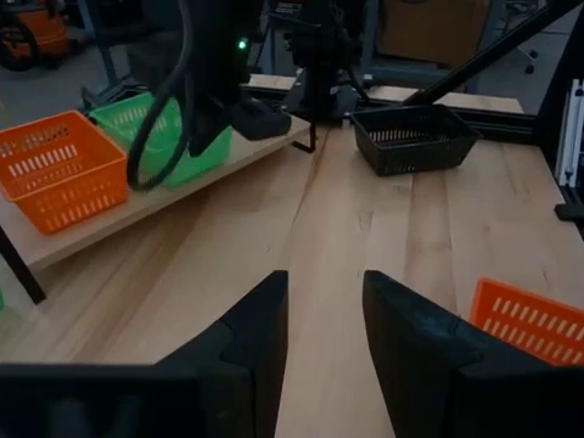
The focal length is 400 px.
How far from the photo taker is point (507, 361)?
60 mm

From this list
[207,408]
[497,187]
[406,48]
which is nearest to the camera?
[207,408]

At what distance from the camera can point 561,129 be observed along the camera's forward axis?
0.567 meters

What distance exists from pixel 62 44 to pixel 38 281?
3751mm

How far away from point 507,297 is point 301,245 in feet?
0.696

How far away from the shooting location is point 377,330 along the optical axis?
92mm

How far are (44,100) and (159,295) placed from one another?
10.081 feet

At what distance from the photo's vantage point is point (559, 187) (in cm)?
53.9

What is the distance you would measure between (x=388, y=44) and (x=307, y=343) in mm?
2260

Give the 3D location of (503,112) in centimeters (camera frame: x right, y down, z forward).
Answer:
(36.5, -18.4, 67.5)

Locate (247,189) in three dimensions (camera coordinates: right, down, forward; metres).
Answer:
(-0.059, -0.040, 0.530)

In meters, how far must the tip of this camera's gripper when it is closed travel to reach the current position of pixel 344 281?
0.303

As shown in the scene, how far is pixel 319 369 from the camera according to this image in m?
0.332

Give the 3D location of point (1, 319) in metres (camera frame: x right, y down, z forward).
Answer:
(-0.272, 0.094, 0.367)

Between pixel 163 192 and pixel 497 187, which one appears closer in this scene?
pixel 163 192

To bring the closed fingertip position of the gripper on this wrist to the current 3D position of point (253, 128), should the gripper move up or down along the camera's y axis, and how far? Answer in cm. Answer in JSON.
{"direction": "up", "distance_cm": 9.7}

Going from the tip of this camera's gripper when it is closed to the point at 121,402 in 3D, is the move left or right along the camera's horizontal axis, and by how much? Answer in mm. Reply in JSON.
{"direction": "left", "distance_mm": 26}

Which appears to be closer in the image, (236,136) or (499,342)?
(499,342)

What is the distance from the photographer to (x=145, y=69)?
12.98 inches

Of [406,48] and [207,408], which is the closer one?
[207,408]

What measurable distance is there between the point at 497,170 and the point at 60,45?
3.860 m

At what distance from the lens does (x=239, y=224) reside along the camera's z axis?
0.474 metres

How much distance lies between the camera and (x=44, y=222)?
0.378m

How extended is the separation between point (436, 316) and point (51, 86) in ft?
11.896

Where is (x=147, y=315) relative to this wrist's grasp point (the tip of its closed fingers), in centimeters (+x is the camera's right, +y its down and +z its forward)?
(-14.7, 7.1, 26.3)

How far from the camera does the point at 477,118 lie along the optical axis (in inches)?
26.02

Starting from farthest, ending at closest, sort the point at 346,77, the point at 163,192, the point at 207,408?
the point at 346,77
the point at 163,192
the point at 207,408
